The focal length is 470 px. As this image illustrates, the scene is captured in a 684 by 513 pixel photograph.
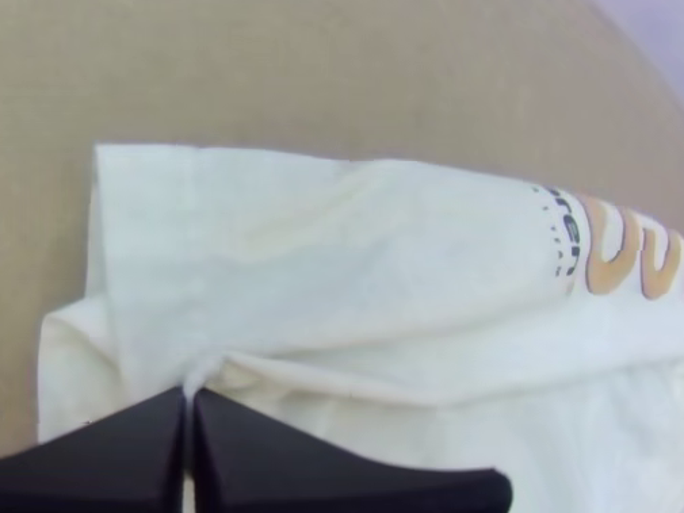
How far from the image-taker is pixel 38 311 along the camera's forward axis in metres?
0.11

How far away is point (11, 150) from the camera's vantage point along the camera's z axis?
0.12 meters

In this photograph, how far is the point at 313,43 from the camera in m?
0.17

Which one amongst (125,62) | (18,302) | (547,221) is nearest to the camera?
(18,302)

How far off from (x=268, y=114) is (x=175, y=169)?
0.05m

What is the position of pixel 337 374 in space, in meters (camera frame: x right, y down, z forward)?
(0.000, 0.037, 0.146)

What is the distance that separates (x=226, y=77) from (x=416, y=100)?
0.08 meters

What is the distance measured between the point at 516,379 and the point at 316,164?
0.13 meters

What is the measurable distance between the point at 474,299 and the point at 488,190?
0.134ft

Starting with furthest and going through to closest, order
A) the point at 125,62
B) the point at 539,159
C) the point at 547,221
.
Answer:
the point at 539,159 > the point at 547,221 > the point at 125,62

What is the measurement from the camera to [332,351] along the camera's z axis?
140 millimetres

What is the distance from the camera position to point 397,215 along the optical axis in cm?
15.1

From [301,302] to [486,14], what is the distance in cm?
21.5

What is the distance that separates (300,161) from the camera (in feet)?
0.48

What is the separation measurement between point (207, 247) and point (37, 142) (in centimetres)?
6.6

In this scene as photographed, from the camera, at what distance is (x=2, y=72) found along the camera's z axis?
11.6 centimetres

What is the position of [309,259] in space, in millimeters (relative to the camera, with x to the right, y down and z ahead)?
(-9, 1, 136)

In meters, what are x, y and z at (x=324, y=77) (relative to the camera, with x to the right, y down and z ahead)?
(-0.004, -0.069, 0.175)

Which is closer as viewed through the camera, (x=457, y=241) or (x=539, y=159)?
(x=457, y=241)

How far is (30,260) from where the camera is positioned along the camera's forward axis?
0.12 m

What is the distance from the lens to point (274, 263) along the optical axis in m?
0.13

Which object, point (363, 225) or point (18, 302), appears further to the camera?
point (363, 225)
